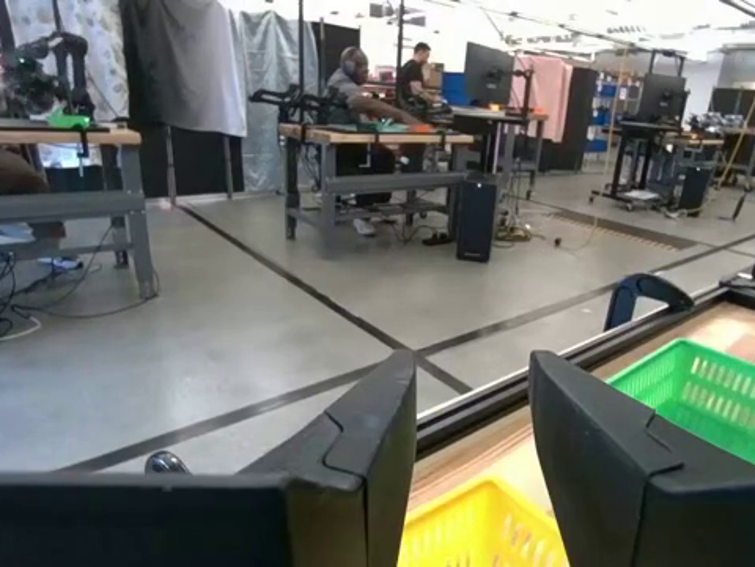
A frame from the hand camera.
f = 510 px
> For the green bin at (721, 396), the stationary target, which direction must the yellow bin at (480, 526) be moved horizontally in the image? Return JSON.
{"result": "right"}
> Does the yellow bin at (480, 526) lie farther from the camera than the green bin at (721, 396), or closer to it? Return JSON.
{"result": "closer"}
